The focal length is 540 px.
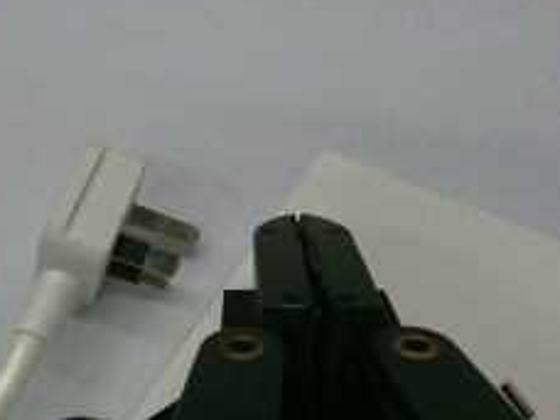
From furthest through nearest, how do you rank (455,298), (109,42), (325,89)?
(109,42), (325,89), (455,298)

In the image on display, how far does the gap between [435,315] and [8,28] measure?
0.713 feet

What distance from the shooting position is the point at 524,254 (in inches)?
4.95

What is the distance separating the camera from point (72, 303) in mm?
129

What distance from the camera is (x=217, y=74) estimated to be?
205 mm

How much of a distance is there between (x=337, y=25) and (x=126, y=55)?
0.283 ft

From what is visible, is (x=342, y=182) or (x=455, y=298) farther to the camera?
(x=342, y=182)

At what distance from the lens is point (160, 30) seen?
223 millimetres

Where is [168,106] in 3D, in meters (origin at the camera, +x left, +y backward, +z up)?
(0.041, -0.196, 0.038)

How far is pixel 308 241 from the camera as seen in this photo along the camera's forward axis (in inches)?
3.76

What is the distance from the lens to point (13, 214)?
17.0 cm

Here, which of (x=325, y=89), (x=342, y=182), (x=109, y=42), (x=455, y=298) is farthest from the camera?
(x=109, y=42)

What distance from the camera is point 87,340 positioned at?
14.3 cm

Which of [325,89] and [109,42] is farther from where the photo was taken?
[109,42]

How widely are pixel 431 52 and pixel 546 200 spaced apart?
7.4 cm

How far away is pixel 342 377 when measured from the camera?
0.075 meters

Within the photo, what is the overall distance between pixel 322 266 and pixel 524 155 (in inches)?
4.63

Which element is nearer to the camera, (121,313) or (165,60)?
(121,313)

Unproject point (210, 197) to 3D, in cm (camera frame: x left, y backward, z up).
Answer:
(2.3, -17.0, 0.4)

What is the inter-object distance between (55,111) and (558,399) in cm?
18.2

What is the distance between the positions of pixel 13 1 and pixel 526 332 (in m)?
0.250

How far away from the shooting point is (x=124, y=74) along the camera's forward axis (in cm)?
20.8

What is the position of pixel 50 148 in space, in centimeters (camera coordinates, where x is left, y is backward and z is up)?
(8.2, -18.7, 2.2)
